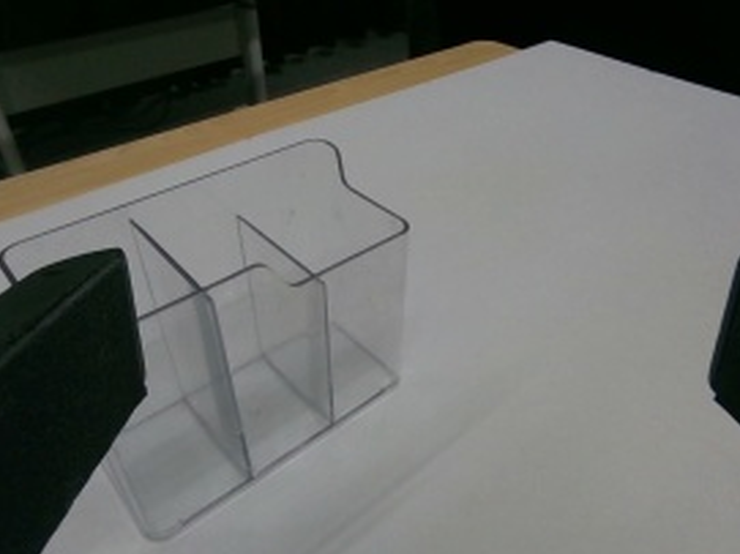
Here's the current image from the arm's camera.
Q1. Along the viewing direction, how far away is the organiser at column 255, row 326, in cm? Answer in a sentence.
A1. I'd estimate 19.5 centimetres.

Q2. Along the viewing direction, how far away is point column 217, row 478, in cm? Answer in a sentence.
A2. I'd estimate 22.4 centimetres.

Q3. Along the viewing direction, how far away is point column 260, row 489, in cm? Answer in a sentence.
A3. I'd estimate 23.8 centimetres.

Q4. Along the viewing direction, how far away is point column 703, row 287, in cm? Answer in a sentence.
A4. I'd estimate 33.7 centimetres.

